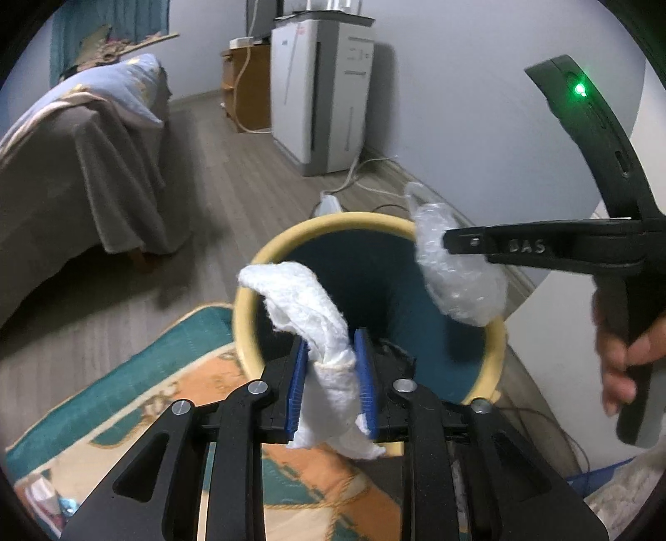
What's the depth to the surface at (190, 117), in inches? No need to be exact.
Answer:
58 inches, roughly.
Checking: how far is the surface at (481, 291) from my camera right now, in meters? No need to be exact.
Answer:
It's roughly 0.17 meters from the lens.
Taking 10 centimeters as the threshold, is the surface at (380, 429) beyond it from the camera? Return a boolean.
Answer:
false
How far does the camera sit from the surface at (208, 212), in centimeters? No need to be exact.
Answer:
The depth is 70 centimeters.
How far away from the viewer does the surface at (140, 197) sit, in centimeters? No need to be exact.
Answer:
43 centimeters from the camera.
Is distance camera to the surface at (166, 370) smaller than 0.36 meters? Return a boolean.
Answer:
true
